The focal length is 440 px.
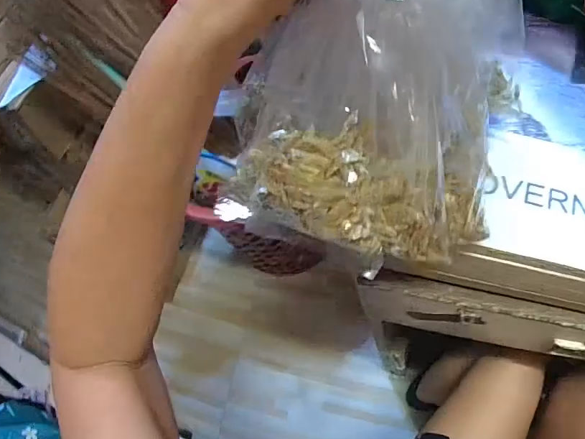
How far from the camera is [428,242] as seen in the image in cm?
22.5

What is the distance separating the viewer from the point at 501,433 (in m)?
0.451

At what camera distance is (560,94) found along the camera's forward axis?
33.4 cm

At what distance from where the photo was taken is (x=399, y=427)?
933 millimetres

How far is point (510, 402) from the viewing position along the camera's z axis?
1.505ft

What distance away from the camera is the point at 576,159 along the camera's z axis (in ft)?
0.975

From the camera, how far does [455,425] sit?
470 millimetres

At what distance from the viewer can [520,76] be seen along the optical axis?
1.168 feet
